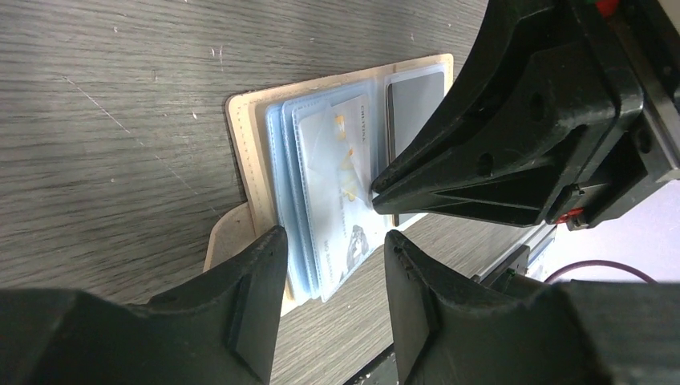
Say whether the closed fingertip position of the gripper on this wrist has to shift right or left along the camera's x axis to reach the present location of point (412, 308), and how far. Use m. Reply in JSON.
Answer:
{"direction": "right", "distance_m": 0.021}

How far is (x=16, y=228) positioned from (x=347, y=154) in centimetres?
11.9

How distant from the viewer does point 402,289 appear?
0.334ft

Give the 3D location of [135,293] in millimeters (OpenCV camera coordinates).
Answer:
(-69, 33, 116)

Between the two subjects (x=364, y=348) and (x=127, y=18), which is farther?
(x=364, y=348)

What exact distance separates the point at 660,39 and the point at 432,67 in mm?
138

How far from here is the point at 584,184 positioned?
120 mm

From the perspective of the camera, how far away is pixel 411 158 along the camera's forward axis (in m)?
0.160

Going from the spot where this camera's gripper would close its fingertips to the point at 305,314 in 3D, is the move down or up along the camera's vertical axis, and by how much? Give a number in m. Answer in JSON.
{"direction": "down", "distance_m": 0.045}

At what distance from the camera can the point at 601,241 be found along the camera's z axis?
1.982ft

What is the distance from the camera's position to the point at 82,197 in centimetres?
10.0

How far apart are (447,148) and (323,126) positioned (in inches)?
2.15

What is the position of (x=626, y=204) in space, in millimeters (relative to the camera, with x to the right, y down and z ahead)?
(102, 3, 122)

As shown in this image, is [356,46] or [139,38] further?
[356,46]

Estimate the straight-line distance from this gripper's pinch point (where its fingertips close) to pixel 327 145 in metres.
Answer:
0.040

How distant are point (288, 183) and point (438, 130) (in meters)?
0.067

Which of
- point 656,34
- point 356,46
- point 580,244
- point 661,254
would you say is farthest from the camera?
point 580,244

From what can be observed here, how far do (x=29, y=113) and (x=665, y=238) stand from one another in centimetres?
74.6

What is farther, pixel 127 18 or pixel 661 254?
pixel 661 254

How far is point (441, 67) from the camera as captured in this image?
21.9 centimetres

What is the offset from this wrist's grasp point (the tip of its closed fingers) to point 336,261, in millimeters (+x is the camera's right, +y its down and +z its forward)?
(1, 15, 24)

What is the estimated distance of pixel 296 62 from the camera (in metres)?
0.143

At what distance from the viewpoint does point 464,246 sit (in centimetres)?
32.6

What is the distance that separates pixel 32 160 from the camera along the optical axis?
90mm

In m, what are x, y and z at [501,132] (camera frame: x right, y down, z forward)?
(0.052, -0.020, 0.111)

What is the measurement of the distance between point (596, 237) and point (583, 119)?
66.6 centimetres

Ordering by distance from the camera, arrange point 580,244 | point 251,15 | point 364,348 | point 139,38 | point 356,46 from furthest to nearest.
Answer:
point 580,244 > point 364,348 > point 356,46 > point 251,15 > point 139,38
